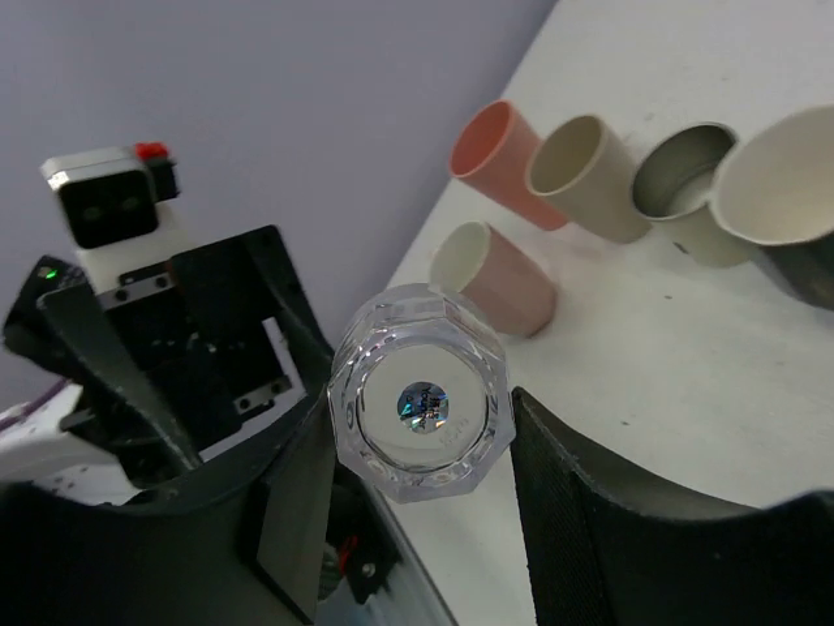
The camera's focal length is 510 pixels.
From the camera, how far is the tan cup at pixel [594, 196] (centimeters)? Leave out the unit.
40.5
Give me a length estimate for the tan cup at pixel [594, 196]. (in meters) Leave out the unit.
0.120
